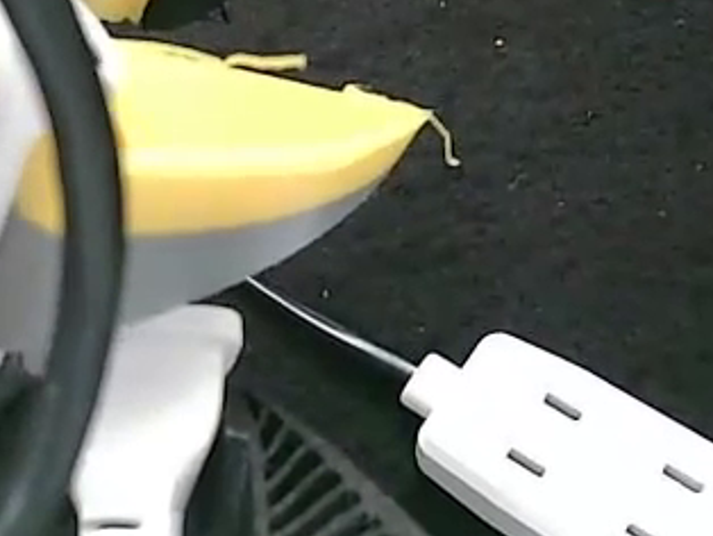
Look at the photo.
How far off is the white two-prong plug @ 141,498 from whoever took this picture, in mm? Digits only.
111

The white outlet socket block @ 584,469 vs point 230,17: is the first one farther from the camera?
No

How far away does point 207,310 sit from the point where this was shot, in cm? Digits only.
12.4

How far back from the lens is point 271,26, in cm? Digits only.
23.9

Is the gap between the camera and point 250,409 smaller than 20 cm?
Yes

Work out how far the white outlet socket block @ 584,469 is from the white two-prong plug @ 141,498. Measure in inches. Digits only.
3.8

